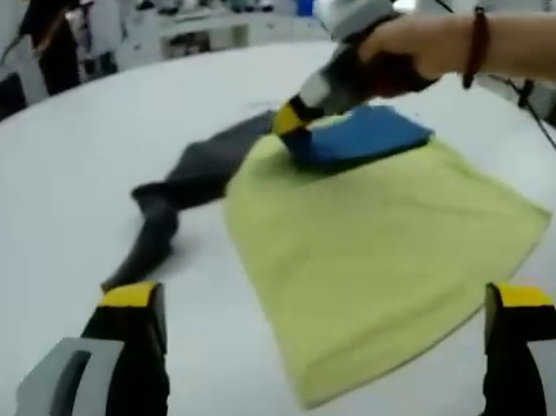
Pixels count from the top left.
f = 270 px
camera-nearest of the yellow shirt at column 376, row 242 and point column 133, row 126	the yellow shirt at column 376, row 242
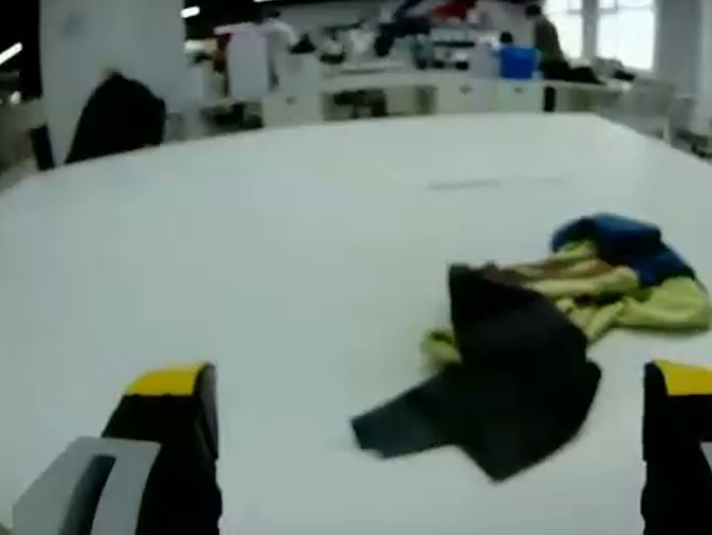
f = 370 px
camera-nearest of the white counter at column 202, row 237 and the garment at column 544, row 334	the garment
